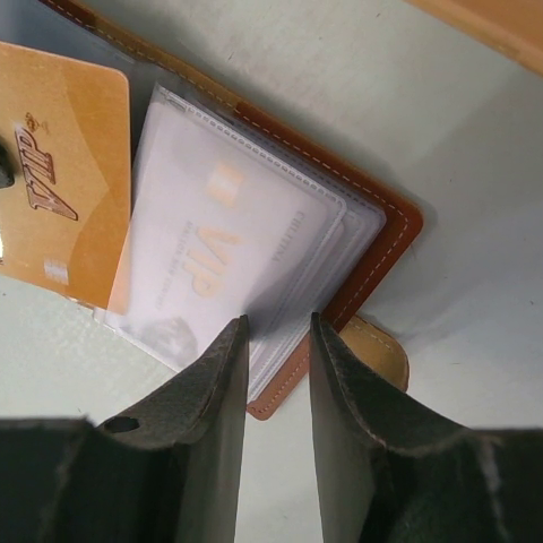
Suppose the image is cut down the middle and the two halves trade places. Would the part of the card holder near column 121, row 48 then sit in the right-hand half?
Yes.
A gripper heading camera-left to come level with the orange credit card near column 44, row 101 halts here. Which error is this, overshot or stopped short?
Stopped short.
